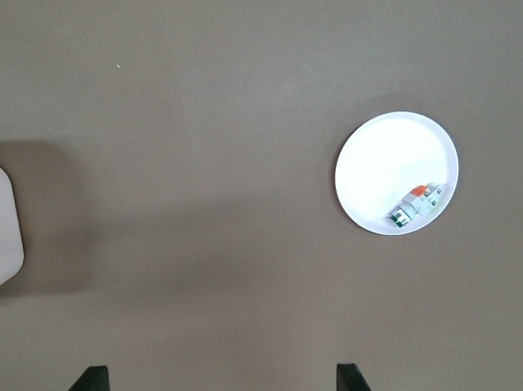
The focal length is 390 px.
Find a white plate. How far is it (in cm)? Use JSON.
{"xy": [401, 150], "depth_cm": 58.0}
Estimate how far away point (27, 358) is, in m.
0.686
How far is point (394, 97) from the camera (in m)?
0.567
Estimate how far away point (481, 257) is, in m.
0.621
